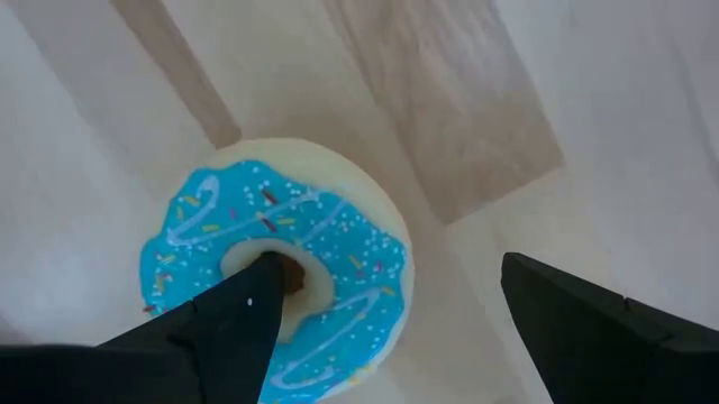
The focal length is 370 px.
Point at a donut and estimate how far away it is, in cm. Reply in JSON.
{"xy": [278, 196], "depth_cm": 9.7}
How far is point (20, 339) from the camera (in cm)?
14.0
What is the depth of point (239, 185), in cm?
9.7
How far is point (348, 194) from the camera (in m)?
0.099
